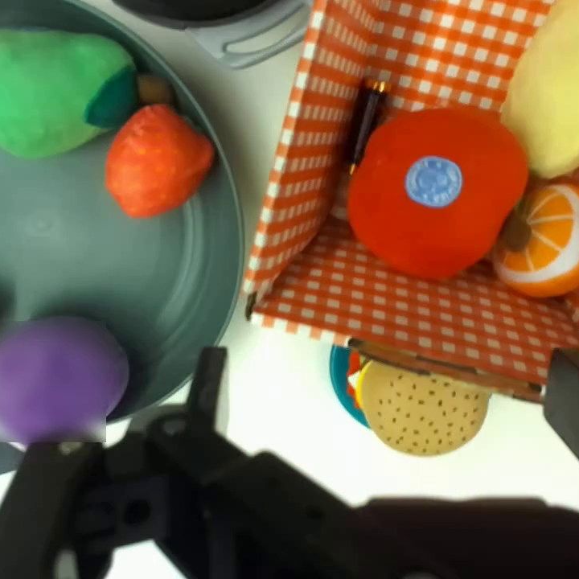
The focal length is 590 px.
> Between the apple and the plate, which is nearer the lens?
the apple
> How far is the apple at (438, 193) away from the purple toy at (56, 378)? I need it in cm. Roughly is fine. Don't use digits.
twenty-two centimetres
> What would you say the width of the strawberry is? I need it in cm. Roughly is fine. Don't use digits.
five centimetres
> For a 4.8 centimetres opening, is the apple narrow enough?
no
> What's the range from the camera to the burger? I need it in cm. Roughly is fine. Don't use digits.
thirty centimetres
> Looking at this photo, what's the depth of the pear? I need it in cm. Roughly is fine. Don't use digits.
twenty-seven centimetres
